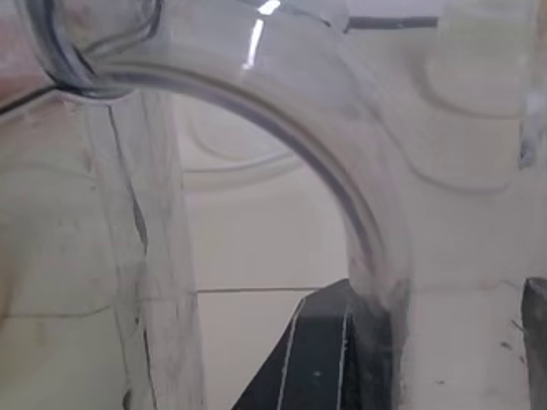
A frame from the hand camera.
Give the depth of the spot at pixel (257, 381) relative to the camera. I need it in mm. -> roughly 67 millimeters
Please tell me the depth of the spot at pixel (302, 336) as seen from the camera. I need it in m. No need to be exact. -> roughly 0.07 meters
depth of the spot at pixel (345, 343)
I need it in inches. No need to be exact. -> roughly 3 inches
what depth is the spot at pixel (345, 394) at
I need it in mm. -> roughly 65 millimeters
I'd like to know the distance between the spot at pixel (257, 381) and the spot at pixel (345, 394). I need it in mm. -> roughly 9 millimeters
